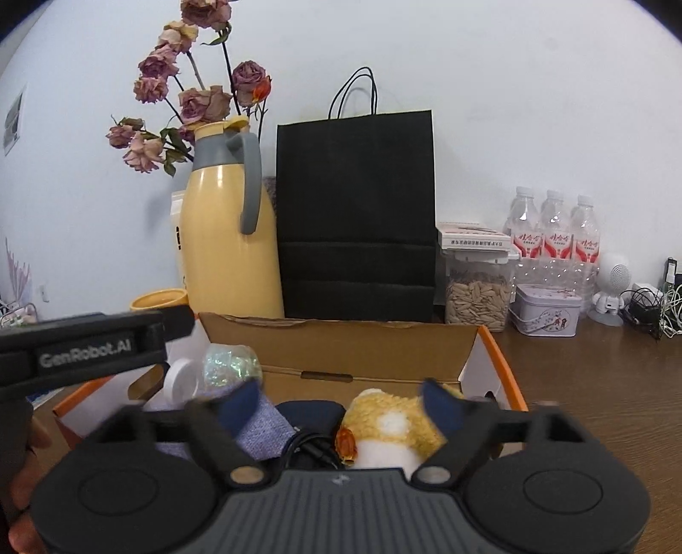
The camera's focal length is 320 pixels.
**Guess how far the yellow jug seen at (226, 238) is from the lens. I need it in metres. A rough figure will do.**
0.37 m

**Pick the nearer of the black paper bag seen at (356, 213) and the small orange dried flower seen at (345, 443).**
the small orange dried flower

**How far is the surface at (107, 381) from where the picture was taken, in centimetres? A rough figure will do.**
22 cm

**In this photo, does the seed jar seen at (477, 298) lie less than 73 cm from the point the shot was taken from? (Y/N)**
Y

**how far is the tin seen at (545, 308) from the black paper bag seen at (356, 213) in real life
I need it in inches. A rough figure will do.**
13 in

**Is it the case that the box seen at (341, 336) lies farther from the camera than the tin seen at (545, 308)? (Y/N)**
N

